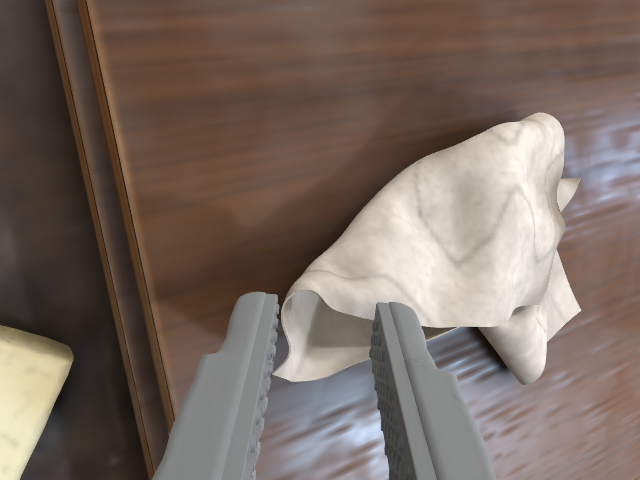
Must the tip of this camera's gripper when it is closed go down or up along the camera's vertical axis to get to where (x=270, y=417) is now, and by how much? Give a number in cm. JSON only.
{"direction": "down", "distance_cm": 3.6}

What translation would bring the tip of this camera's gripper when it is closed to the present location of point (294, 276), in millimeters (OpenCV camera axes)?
(-10, -12, 31)

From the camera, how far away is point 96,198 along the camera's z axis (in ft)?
0.591

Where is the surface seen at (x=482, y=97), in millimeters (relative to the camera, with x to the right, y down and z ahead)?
(65, -57, 233)

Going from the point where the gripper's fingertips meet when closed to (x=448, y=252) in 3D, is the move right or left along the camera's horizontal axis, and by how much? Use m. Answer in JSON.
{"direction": "right", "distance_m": 0.041}

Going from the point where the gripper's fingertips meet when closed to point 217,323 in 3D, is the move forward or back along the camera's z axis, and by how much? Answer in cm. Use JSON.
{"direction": "forward", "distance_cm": 1.9}

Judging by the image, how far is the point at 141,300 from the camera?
186mm

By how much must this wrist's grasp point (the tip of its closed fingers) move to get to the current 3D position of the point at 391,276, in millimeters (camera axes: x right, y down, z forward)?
(20, -13, 12)

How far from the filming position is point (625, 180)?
0.924 ft

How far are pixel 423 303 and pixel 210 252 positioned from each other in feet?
0.225

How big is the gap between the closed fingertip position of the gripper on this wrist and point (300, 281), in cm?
1.4

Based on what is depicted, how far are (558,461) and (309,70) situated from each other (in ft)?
0.696

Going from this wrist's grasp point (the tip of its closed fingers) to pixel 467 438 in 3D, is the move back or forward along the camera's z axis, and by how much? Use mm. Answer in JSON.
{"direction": "back", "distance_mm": 62}

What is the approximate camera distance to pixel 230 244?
0.186 meters

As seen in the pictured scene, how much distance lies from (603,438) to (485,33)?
0.203 meters

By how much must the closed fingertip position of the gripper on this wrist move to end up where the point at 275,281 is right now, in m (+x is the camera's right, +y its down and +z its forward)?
(-0.016, -0.010, 0.028)

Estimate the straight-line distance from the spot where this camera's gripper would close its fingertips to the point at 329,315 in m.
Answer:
0.029

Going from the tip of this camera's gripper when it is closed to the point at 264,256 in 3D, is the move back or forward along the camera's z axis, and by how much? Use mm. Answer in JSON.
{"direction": "forward", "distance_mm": 25}

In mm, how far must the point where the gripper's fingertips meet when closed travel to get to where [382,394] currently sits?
37

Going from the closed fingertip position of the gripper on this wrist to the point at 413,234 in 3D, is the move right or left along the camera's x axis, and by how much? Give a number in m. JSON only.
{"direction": "right", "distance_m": 0.029}
